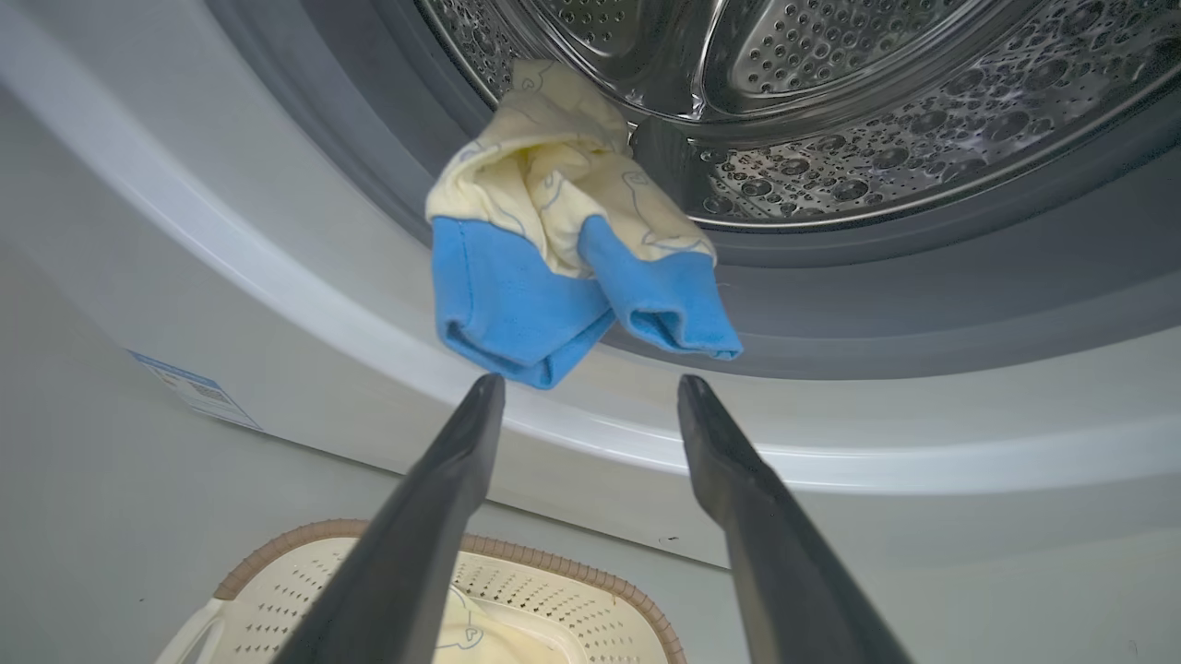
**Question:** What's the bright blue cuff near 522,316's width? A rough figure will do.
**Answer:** 42 millimeters.

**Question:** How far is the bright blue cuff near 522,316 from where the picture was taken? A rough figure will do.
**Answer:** 143 millimeters.

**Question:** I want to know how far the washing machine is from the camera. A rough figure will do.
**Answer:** 167 millimeters.

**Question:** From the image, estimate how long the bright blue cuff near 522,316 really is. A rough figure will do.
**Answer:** 60 millimeters.

